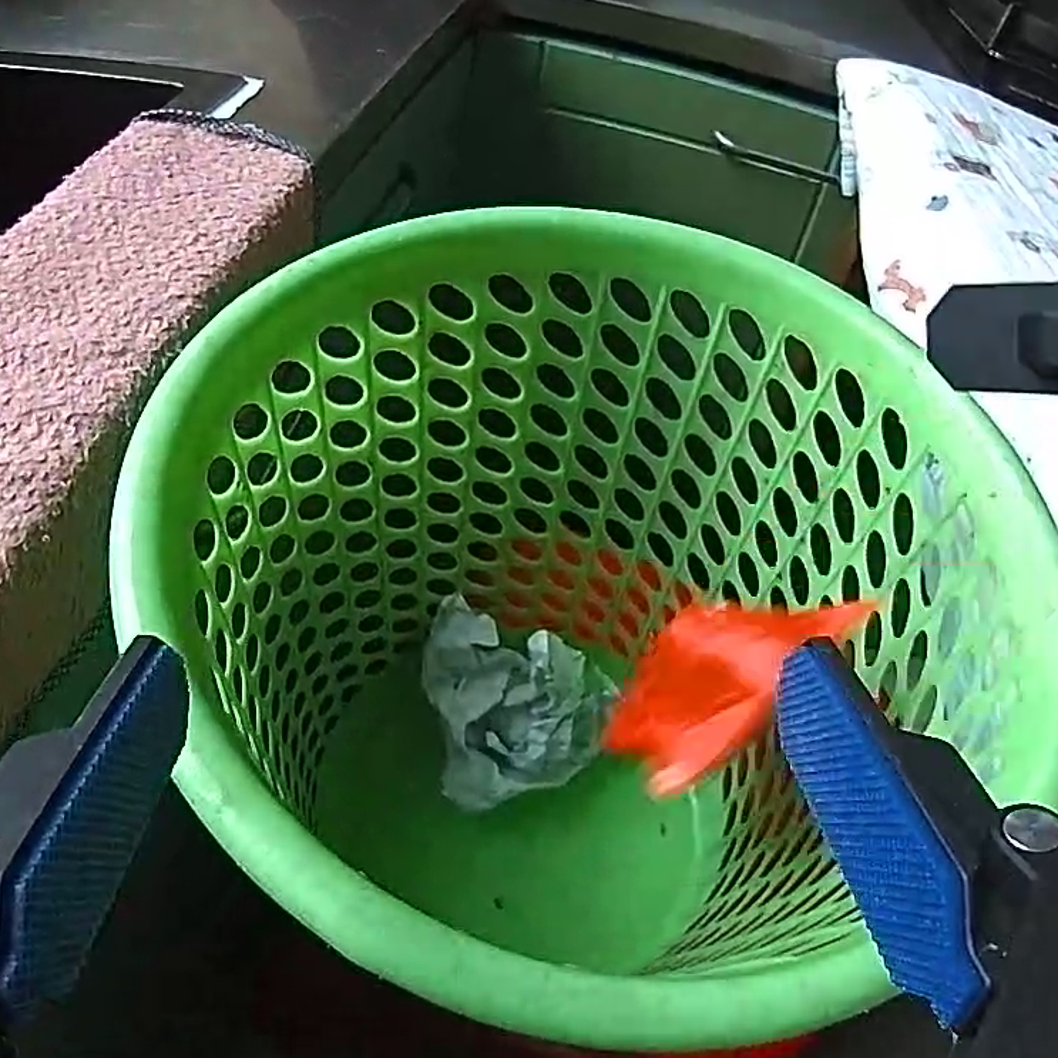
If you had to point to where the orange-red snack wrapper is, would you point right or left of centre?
right
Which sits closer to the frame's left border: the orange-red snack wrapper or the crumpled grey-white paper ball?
the crumpled grey-white paper ball
